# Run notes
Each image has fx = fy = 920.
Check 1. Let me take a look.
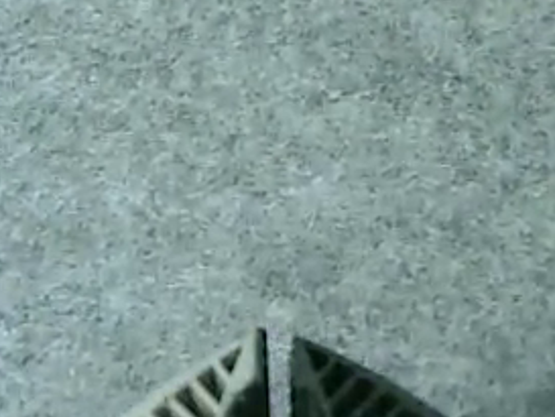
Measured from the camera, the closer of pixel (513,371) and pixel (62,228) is pixel (513,371).
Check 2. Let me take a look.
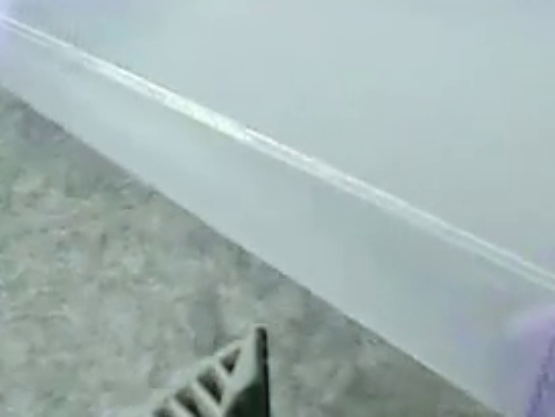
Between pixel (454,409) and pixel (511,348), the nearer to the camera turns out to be pixel (511,348).
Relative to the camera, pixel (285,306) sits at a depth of 236 mm.
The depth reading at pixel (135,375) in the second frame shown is 226 mm.
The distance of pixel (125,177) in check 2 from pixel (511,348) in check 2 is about 155 mm.
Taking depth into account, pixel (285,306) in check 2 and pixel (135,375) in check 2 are 41 mm apart.
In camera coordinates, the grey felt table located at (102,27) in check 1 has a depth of 245 mm.
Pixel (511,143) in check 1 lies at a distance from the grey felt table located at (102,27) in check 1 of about 113 mm.
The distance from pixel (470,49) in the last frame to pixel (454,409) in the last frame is 87 mm.
